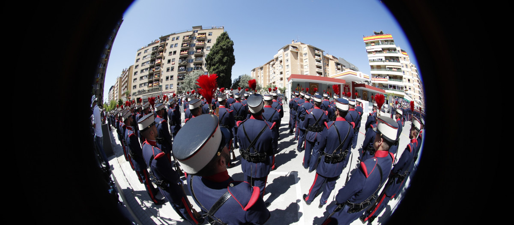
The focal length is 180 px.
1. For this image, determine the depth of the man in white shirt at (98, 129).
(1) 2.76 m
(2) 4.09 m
(2) 4.09 m
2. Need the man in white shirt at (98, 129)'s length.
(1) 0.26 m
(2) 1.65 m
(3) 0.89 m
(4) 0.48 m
(2) 1.65 m
